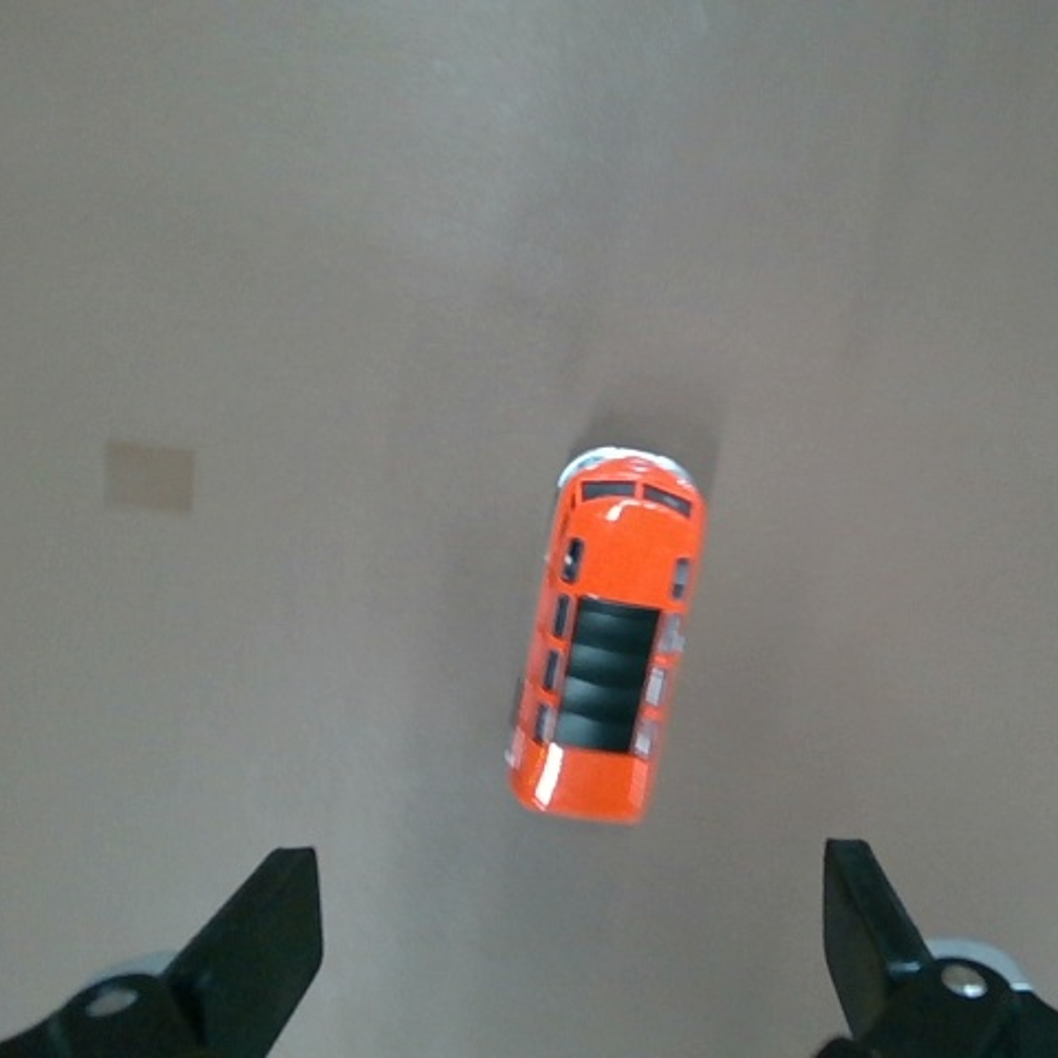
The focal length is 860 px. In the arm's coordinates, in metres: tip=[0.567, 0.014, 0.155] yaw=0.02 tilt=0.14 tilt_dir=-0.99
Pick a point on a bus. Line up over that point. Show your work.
Bus: pixel (607, 668)
Spot straight below the gripper: (571, 664)
Gap right in the image ≈ 0.012 m
Gap up in the image ≈ -0.001 m
Image right, in the arm's axes = (cos(yaw), sin(yaw)) = (cos(0.02), sin(0.02)) = (1.000, 0.020)
Image up, in the arm's axes = (-sin(yaw), cos(yaw)) = (-0.020, 1.000)
Move = gap right × image right + gap up × image up = 0.012 × (1.000, 0.020) + (-0.001) × (-0.020, 1.000) = (0.012, -0.001) m
Target = tip + move = (0.567, 0.014) + (0.012, -0.001) = (0.579, 0.013) m
Distance to move = √(0.012² + (-0.001)²) = 0.012 m
Lined up to begin with (within 0.02 m)? 0.012 < 0.02, so yes
